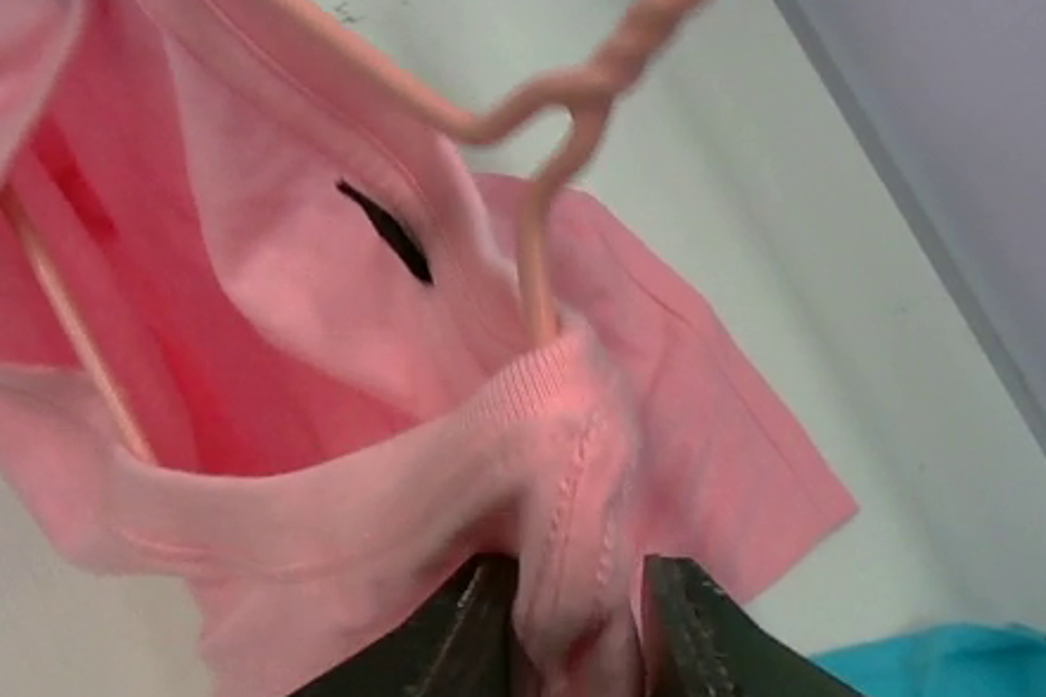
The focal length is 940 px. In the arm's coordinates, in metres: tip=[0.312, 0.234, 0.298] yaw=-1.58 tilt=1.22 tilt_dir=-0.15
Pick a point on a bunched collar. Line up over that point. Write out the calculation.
Bunched collar: pixel (577, 472)
Where the gripper would land: (580, 575)
Gap right in the image: about -0.011 m
Gap up in the image: about 0.007 m
Image right, in the arm's axes = (cos(yaw), sin(yaw)) = (cos(-1.58), sin(-1.58)) = (-0.009, -1.000)
Image up, in the arm's axes = (-sin(yaw), cos(yaw)) = (1.000, -0.009)
Move = gap right * image right + gap up * image up = -0.011 * (-0.009, -1.000) + 0.007 * (1.000, -0.009) = (0.007, 0.011) m
Target = tip + move = (0.312, 0.234) + (0.007, 0.011) = (0.319, 0.245) m
Distance to move = sqrt(0.007^2 + 0.011^2) = 0.013 m
Already lined up (within 0.02 m)? 0.013 < 0.02, so yes
